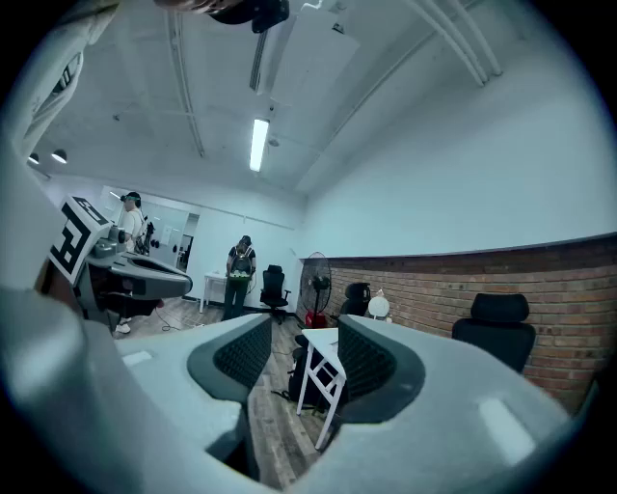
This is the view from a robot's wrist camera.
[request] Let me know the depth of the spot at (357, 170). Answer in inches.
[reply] 76.7 inches.
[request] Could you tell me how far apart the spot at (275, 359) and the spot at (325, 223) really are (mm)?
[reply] 2226 millimeters.
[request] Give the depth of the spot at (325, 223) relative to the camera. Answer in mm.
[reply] 2591 millimeters.
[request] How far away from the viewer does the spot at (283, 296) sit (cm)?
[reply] 339.7 centimeters.
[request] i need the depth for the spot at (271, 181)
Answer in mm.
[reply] 3440 millimeters.
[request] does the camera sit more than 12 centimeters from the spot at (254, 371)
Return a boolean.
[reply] False
